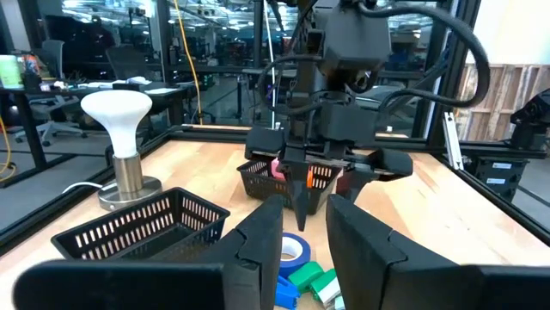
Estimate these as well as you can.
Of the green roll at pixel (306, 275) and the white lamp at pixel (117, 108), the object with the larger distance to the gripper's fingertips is the white lamp.
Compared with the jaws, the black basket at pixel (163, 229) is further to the left in the image.
